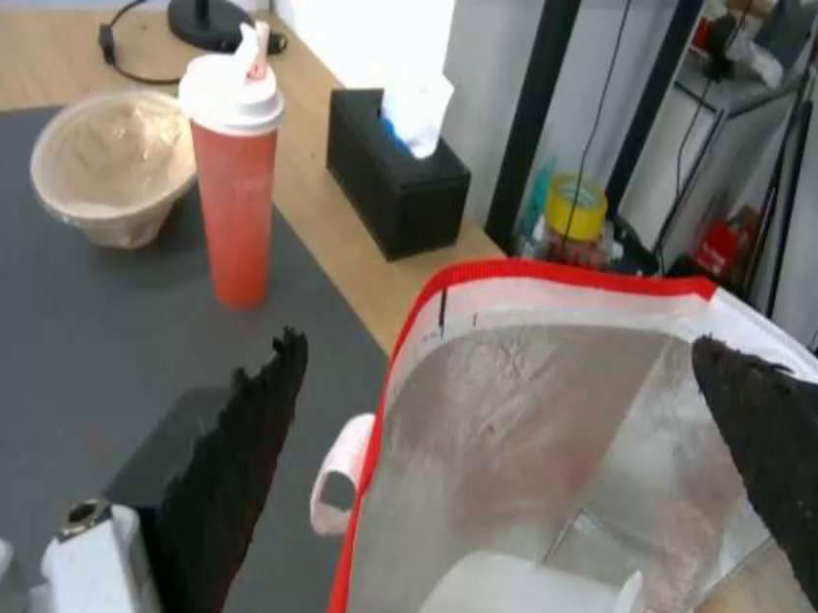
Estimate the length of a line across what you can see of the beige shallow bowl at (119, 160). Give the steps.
Actual size ≈ 15.9 cm
Opposite edges: (55, 115), (178, 202)
Size in pixels = √((178 − 55)² + (202 − 115)²) = 151 px
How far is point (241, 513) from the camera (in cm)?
9.0
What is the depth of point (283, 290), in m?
0.56
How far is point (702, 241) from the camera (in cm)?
228.8
